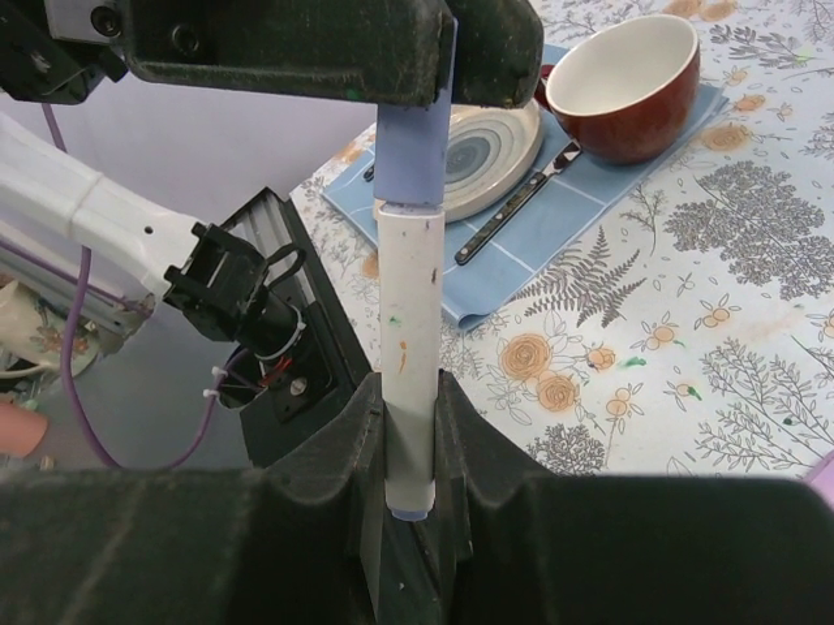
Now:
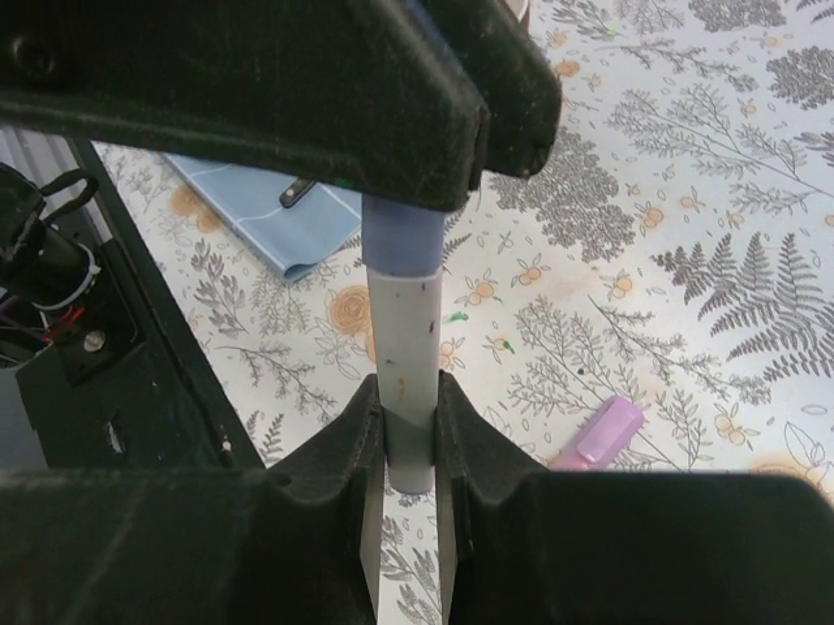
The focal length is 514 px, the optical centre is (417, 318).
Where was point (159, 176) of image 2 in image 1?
[354, 246]
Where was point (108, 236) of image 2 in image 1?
[312, 299]
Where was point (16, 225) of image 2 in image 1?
[249, 285]
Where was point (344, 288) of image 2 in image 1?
[515, 336]
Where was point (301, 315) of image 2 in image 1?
[474, 363]
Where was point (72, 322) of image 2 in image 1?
[282, 370]
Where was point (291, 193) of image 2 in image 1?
[465, 251]
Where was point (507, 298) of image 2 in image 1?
[690, 342]
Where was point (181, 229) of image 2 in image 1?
[370, 290]
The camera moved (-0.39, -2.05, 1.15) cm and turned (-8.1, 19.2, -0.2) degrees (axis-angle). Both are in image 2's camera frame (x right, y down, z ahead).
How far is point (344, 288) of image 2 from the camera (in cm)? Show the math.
Match in image 1: (515, 336)
Lens distortion: small
Without the rotation = (515, 336) rotated by (8.1, -19.2, 0.2) degrees = (341, 263)
Disparity in y = 263 - 288 = -25 px
Pixels from centre = 263 - 318 = -55 px
Depth = (focal length * move down - pixels from centre * move ahead) / disparity = (514 * (-2.05) - (-55) * 1.15) / (-25) = (-1053.7 - (-63.25)) / (-25) = -990.45 / (-25) = 39.6 cm
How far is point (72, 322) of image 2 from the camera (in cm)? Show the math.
Match in image 1: (282, 370)
Lens distortion: small
Without the rotation = (282, 370) rotated by (8.1, -19.2, 0.2) degrees = (72, 298)
Disparity in y = 298 - 322 = -24 px
Pixels from centre = 298 - 318 = -20 px
Depth = (focal length * move down - pixels from centre * move ahead) / disparity = (514 * (-2.05) - (-20) * 1.15) / (-24) = (-1053.7 - (-23)) / (-24) = -1030.7 / (-24) = 42.9 cm
